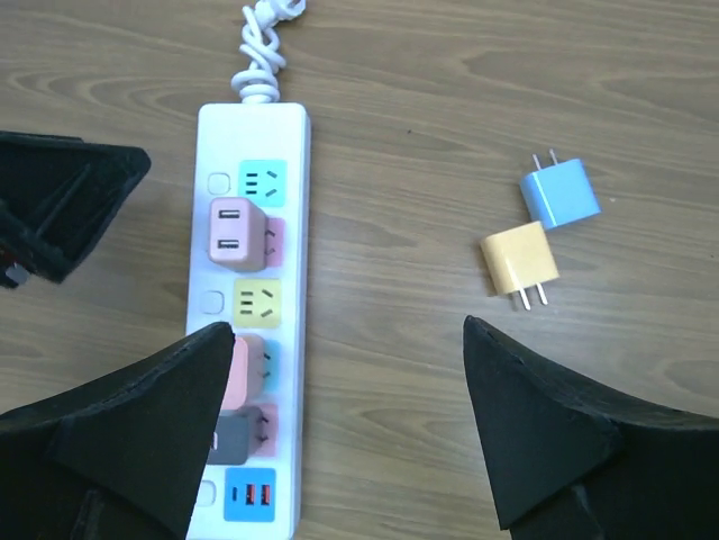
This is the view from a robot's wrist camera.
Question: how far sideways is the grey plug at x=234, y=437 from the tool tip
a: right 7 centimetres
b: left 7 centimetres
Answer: b: left 7 centimetres

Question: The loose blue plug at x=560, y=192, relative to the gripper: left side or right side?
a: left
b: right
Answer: b: right

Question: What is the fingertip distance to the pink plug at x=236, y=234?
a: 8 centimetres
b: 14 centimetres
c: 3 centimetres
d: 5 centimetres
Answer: b: 14 centimetres

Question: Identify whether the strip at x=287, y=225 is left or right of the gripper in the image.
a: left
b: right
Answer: a: left

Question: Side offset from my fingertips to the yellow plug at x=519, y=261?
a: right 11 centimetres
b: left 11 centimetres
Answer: a: right 11 centimetres

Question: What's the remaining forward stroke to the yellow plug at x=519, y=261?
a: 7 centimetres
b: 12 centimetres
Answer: b: 12 centimetres

